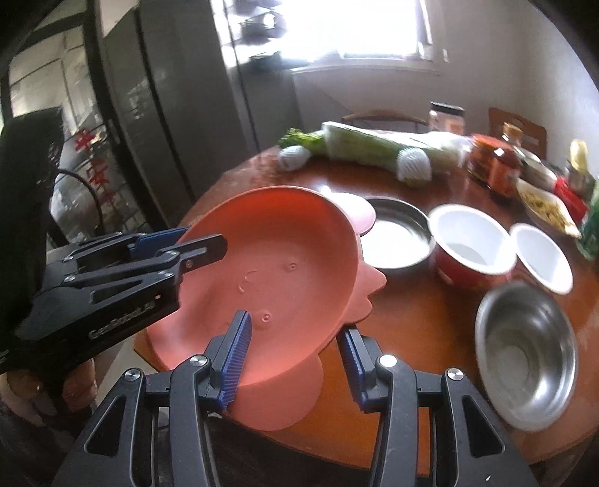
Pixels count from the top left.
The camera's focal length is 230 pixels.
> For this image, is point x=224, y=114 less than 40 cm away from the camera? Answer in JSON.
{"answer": false}
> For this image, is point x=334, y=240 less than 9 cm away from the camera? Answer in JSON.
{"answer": false}
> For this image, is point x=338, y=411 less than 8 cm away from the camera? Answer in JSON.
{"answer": false}
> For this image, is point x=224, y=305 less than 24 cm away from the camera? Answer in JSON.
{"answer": true}
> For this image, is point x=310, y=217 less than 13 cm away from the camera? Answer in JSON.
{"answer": false}
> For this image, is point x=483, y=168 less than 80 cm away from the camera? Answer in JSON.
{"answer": true}
